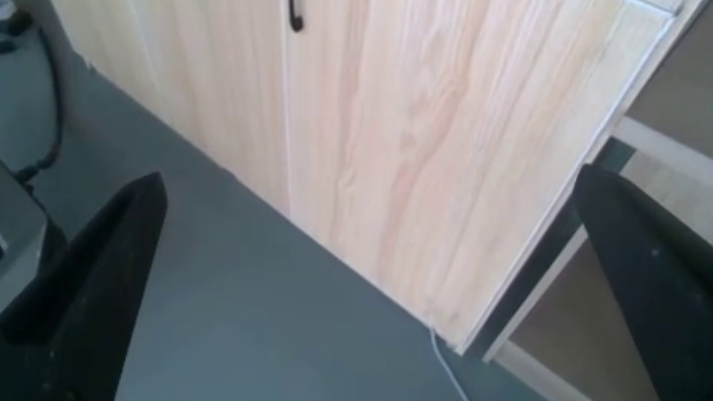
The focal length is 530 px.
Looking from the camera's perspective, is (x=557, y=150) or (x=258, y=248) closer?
(x=557, y=150)

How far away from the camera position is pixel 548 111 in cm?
57.0

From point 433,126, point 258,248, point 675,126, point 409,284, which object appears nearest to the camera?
point 675,126

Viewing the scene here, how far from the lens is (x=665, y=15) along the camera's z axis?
44.7 cm

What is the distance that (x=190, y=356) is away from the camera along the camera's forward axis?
1.018m

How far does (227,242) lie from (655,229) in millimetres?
1124

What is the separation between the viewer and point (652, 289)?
105 mm

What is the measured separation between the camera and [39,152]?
1.188 meters

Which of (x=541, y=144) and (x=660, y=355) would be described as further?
(x=541, y=144)

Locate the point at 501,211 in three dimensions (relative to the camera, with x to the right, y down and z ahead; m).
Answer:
(0.188, 0.015, 0.706)

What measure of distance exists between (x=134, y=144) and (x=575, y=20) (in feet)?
3.508

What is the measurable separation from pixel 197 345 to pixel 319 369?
0.814ft

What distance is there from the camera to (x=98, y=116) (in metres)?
1.300

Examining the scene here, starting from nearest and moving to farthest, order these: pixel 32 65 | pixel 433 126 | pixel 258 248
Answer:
pixel 433 126 < pixel 258 248 < pixel 32 65

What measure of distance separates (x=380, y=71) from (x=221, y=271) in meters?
0.641

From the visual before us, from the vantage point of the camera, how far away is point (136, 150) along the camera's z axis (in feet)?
4.118

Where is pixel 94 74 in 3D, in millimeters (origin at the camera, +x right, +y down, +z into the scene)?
(-697, -334, 1366)

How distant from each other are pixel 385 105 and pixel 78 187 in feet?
2.712

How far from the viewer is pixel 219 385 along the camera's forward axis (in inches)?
39.08

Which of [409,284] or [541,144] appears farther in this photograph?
[409,284]

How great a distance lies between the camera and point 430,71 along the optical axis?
625 millimetres

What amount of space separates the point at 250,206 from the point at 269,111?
0.398 metres

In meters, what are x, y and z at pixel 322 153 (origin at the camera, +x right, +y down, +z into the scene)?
(-0.055, -0.075, 0.864)
